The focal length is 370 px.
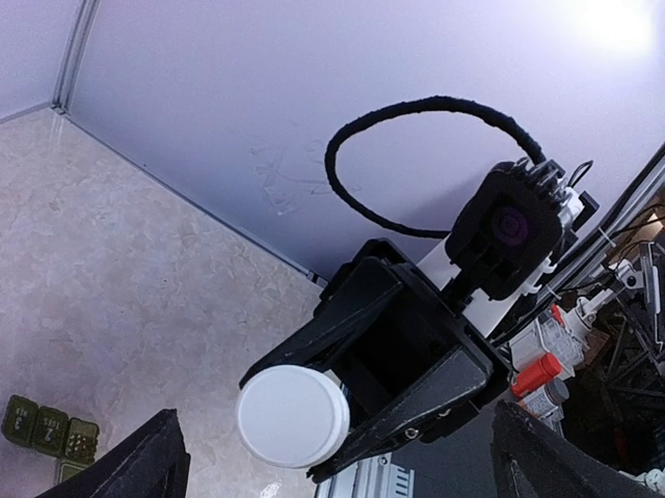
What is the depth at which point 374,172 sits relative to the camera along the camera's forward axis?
0.582 m

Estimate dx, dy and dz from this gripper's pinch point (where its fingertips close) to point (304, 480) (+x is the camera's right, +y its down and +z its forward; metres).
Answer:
(-0.032, 0.198, 0.246)

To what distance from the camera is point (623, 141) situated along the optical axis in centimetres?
46.0

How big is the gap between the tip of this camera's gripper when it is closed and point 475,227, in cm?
8.7

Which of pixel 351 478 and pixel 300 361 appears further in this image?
pixel 351 478

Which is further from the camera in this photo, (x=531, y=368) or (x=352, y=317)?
(x=531, y=368)

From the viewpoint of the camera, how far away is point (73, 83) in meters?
0.571

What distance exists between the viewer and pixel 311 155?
1.919 ft

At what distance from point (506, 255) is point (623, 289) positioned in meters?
0.787

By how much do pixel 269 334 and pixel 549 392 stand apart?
0.522 meters

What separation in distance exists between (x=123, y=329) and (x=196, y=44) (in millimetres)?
459

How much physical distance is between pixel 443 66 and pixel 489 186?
0.446 meters

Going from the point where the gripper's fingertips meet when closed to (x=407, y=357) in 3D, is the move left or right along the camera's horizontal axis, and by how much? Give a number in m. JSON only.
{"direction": "right", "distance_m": 0.034}

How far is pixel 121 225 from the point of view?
454 mm

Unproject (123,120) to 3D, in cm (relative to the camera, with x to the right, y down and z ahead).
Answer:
(-41.0, -25.1, 60.4)

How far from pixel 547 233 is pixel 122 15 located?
735mm

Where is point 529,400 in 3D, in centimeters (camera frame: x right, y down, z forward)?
(37.8, 29.3, 59.9)

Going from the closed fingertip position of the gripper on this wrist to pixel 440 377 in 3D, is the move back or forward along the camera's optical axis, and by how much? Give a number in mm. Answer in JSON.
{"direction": "forward", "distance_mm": 37}

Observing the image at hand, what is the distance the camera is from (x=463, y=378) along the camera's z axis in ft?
0.442

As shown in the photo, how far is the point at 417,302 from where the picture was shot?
0.520 feet

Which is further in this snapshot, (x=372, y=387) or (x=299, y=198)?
(x=299, y=198)

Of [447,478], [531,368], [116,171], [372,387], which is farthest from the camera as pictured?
[531,368]

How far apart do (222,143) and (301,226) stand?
0.204 metres

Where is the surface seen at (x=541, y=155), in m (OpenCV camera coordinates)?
(0.086, -0.039, 0.132)

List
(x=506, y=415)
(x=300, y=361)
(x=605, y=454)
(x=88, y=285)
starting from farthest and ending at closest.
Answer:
(x=605, y=454) → (x=88, y=285) → (x=300, y=361) → (x=506, y=415)

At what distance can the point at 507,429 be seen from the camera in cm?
8.4

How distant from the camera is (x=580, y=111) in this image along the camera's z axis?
45.9cm
